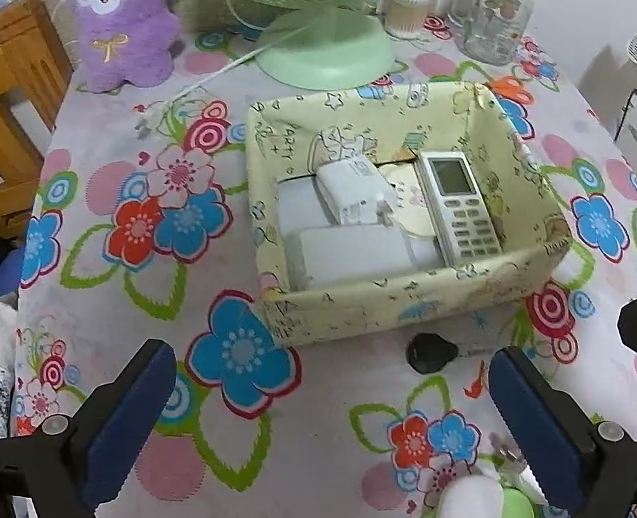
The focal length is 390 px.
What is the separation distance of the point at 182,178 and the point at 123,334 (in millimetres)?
154

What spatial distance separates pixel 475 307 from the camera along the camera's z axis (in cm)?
27.1

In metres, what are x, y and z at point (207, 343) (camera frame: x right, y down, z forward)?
(-0.084, 0.064, 0.282)

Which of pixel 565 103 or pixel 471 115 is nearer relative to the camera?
pixel 471 115

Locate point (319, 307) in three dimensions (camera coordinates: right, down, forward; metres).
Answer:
(0.001, 0.026, 0.204)

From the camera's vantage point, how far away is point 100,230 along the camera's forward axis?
1.057 ft

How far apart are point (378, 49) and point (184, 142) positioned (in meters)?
0.254

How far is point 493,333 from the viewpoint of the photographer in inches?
11.30

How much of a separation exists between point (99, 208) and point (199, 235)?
4.53 inches

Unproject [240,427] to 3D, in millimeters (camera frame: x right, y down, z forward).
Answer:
(-56, 121, 256)

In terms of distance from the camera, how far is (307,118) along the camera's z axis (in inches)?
10.69

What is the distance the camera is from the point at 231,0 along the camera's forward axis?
1.408 ft

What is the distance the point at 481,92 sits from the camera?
0.898 feet

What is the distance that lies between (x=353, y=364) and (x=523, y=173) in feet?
0.611

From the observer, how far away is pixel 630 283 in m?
0.303

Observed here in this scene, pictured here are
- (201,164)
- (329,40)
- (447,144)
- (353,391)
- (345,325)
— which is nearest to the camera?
(345,325)

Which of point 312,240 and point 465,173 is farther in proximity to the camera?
point 465,173

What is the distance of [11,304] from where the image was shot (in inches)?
18.52

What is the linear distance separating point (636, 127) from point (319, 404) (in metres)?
0.813

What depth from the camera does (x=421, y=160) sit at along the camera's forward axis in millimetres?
317

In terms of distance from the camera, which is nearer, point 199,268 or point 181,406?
point 181,406

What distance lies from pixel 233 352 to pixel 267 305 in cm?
9.8

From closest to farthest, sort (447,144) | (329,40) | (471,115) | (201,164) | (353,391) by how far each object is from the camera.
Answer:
(353,391) < (471,115) < (447,144) < (201,164) < (329,40)
